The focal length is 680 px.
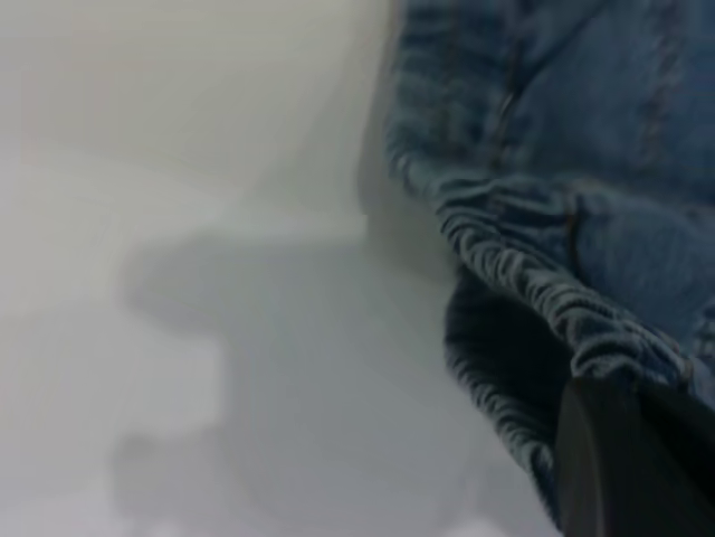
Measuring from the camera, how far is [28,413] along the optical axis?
0.717 ft

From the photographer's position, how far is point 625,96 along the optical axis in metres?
0.235

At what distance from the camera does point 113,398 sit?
0.223 meters

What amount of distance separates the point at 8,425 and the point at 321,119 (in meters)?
0.142

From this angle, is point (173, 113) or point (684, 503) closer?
point (684, 503)

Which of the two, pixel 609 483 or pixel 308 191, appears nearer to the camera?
pixel 609 483

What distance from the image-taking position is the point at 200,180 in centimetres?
23.1

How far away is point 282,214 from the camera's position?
23.4 centimetres

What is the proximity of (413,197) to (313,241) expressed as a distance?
0.038m

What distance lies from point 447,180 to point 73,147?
123 mm

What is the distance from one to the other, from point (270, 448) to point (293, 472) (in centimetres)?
1.1

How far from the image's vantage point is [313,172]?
237 millimetres

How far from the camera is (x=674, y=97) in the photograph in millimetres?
236

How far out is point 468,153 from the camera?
22.7 centimetres

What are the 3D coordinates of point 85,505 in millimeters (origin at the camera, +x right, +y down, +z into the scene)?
(-89, 73, 220)

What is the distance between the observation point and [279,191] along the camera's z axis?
235 millimetres

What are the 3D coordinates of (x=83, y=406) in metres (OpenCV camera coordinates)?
(-0.090, 0.042, 0.221)

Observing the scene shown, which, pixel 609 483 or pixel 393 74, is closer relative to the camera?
pixel 609 483

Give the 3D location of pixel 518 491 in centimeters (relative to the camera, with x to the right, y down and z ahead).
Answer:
(5.3, 7.4, 23.7)

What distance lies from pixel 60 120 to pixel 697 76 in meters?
0.215

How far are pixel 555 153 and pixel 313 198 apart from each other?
83 millimetres
